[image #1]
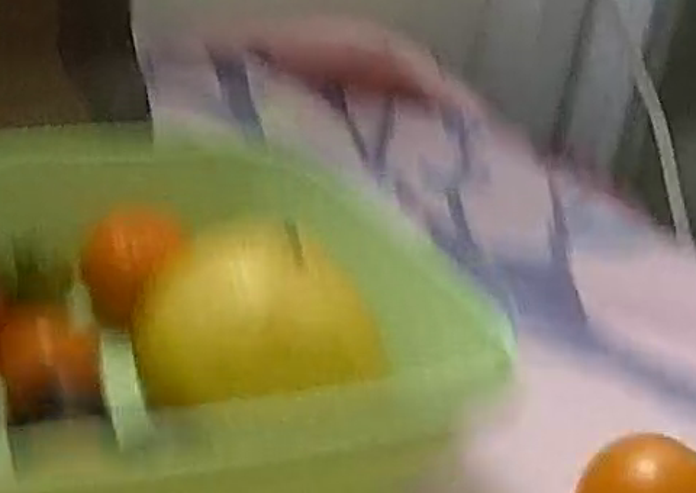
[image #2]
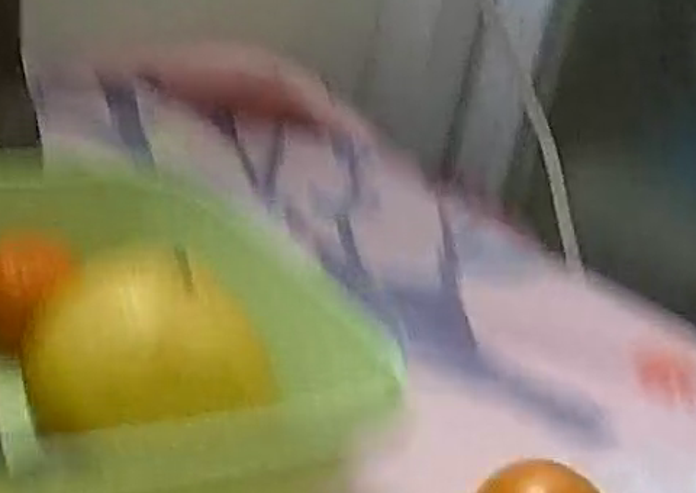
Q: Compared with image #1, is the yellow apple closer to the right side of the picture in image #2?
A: no
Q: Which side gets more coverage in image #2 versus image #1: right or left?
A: right
